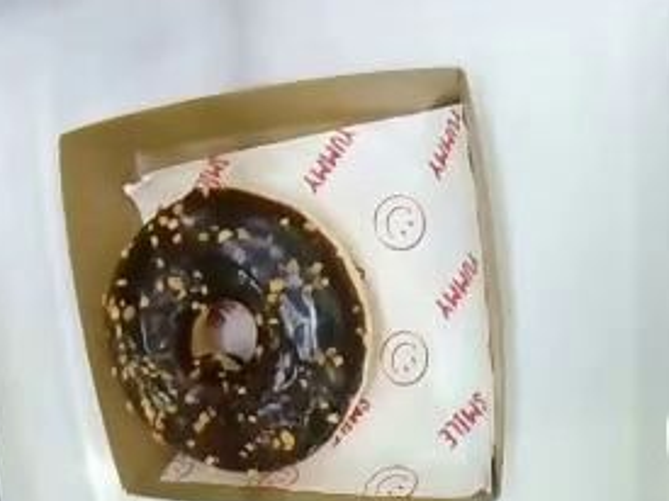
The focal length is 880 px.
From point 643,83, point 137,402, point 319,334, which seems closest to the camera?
point 643,83

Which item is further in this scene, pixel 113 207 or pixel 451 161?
pixel 113 207

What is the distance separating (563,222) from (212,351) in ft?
0.40

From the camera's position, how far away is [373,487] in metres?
0.29

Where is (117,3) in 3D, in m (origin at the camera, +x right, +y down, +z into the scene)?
(-0.080, -0.091, 0.310)

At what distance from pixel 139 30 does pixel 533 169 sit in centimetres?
14.9

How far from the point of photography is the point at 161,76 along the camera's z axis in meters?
0.31

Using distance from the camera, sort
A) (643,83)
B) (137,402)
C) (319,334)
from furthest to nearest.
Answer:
(137,402), (319,334), (643,83)

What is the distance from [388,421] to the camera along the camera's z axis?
0.971 ft

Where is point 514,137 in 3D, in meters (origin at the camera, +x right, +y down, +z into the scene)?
(0.055, -0.036, 0.269)

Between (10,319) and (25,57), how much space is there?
0.347 feet

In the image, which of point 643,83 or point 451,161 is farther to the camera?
point 451,161

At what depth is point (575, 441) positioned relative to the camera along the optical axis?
0.28 m

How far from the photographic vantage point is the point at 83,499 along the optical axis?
0.35 meters

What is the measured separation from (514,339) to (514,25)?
0.327ft

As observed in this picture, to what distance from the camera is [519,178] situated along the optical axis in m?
0.27

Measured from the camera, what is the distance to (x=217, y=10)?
29.7 cm

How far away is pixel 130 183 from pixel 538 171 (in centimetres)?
14.5

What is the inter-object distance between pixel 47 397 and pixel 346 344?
14.8 centimetres

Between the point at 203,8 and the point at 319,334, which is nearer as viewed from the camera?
the point at 319,334

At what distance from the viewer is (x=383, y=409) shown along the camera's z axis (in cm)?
29.7

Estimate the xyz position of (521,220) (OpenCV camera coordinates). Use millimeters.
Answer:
(58, -10, 272)

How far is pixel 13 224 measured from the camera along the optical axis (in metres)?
0.34
